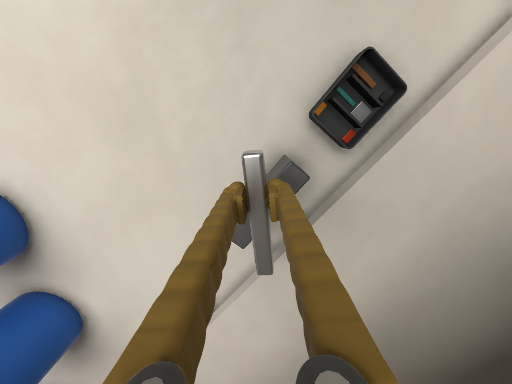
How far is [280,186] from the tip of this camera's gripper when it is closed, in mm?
34

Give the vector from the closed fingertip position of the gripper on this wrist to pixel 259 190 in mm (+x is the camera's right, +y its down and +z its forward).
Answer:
(2, -9, -15)

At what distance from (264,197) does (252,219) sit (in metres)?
0.03

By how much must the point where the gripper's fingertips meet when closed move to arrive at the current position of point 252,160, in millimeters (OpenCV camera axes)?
(-5, -40, -28)

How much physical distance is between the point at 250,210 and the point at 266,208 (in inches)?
0.74

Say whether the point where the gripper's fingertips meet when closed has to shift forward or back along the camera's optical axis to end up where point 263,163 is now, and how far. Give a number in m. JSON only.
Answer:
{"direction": "back", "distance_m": 0.025}

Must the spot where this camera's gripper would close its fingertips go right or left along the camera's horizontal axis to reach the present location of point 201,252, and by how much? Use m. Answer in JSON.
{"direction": "left", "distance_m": 0.033}

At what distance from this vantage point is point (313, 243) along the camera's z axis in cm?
10.9

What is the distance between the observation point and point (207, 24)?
0.967ft

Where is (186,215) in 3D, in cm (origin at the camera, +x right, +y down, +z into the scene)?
(-14.0, 4.7, 39.4)

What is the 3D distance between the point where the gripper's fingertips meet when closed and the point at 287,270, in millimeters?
182

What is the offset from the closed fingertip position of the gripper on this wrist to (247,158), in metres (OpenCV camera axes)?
(-0.011, -0.042, -0.028)

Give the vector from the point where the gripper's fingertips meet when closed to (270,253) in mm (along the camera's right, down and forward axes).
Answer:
(17, 72, 19)

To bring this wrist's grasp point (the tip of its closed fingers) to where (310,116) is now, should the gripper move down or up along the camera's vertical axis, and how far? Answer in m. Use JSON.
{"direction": "up", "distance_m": 0.129}

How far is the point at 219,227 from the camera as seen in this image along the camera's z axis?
5.57 inches

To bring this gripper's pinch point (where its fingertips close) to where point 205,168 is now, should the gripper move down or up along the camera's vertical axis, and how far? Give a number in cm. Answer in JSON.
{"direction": "up", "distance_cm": 5.1}

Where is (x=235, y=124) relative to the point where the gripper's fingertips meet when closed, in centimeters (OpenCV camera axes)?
(-3.7, -12.4, 10.5)

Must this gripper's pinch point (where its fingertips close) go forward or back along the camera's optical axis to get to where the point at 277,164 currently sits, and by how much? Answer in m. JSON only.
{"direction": "forward", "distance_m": 0.105}

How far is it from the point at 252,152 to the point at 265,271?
160 mm

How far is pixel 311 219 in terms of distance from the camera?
332 millimetres
